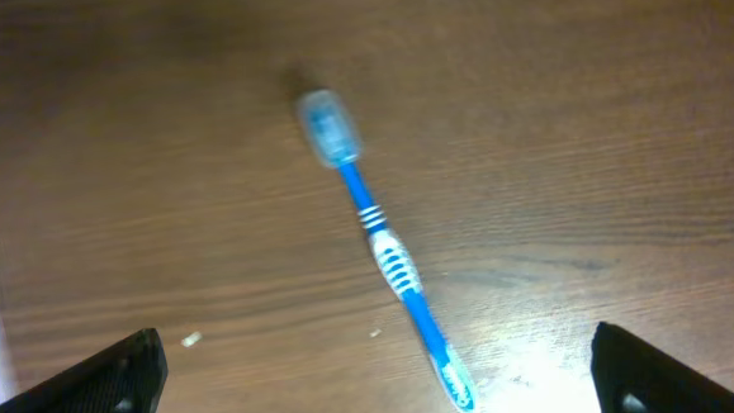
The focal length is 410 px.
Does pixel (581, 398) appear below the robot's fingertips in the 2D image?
yes
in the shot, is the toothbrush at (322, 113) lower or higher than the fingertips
higher
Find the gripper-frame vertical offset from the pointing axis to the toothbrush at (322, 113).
up 0.028 metres
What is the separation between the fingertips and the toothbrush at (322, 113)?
roughly 0.126 metres
